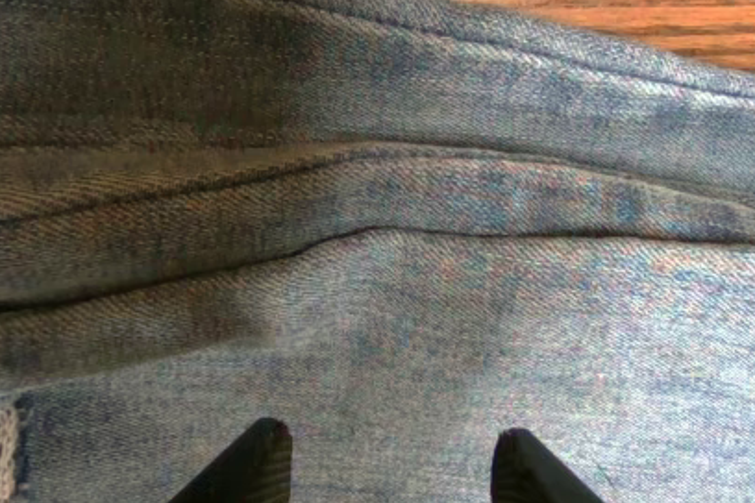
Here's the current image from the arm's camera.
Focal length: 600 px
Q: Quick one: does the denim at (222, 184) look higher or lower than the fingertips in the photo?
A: higher
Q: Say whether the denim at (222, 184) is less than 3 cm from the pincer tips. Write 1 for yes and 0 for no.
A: 0
